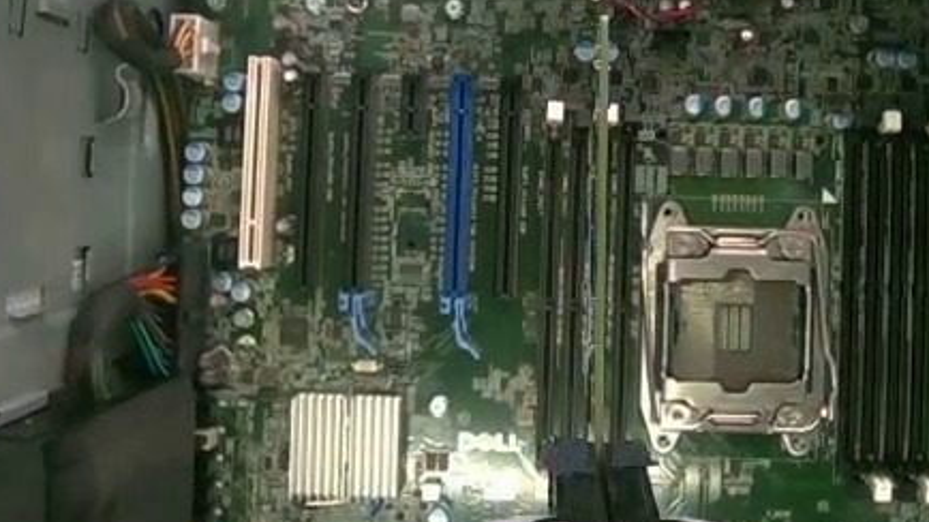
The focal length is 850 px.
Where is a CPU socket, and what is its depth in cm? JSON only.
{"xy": [735, 298], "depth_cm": 34.9}
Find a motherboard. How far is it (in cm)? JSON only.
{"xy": [510, 217], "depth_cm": 35.1}
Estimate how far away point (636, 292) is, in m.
0.350
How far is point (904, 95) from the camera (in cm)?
35.4
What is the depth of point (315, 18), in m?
0.355
